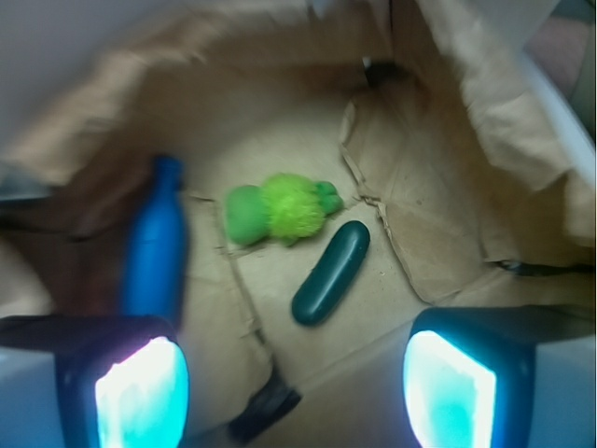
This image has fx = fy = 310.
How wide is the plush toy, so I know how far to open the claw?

4.3 centimetres

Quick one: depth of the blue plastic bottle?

18.5 centimetres

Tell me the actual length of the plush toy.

7.3 centimetres

